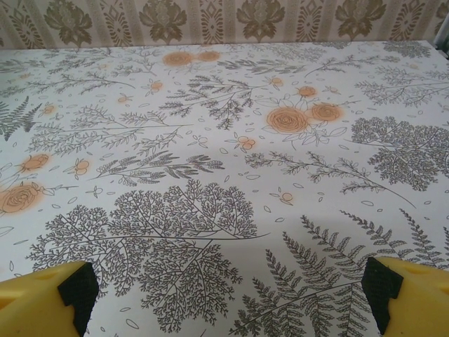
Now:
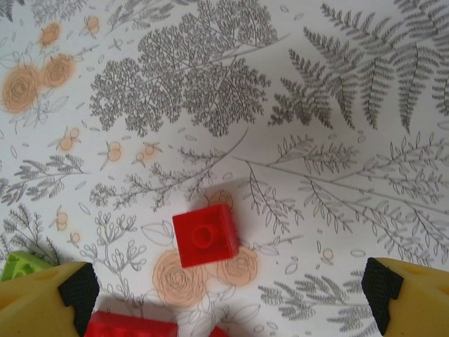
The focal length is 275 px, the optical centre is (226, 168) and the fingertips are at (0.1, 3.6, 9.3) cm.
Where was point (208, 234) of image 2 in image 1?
out of view
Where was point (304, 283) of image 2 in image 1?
out of view
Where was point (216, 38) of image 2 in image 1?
[196, 216]
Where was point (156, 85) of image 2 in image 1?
[118, 245]
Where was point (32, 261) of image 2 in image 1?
out of view
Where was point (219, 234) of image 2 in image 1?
out of view
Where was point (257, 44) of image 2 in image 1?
[236, 234]
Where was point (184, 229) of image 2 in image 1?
out of view
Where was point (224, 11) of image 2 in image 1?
[211, 194]
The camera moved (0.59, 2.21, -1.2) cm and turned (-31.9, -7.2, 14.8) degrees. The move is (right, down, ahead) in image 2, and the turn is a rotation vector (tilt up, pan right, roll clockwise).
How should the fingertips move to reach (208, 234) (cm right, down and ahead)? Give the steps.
In image 1: out of view, so can't triangulate
Depth ≈ 16.2 cm
Right of the camera = (x − centre x) × depth ÷ focal length = (208 − 226) × 16.2 ÷ 275 = -1.1 cm
Down from the camera = (y − centre y) × depth ÷ focal length = (234 − 168) × 16.2 ÷ 275 = 3.9 cm
Offset = (right, down, depth) − fingertips = (-1.1, 3.9, 16.2) − (0.1, 3.6, 9.3) = (-1.2, 0.3, 6.9) cm
Between the fingers? no
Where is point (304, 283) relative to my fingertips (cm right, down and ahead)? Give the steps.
In image 1: out of view, so can't triangulate
Depth ≈ 16.4 cm
Right of the camera = (x − centre x) × depth ÷ focal length = (304 − 226) × 16.4 ÷ 275 = 4.7 cm
Down from the camera = (y − centre y) × depth ÷ focal length = (283 − 168) × 16.4 ÷ 275 = 6.9 cm
Offset = (right, down, depth) − fingertips = (4.7, 6.9, 16.4) − (0.1, 3.6, 9.3) = (4.6, 3.3, 7.1) cm
Between the fingers? no
